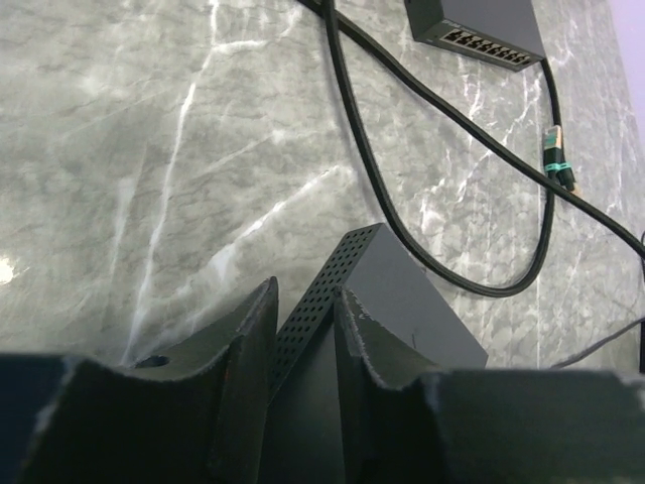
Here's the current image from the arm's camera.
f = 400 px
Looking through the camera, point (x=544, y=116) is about 0.386 m away.
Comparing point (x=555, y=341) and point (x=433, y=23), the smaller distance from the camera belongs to point (x=433, y=23).
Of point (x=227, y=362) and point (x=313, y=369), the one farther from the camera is point (x=313, y=369).
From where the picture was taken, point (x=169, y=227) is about 0.144 m away.
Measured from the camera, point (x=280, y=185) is 0.177 m away.
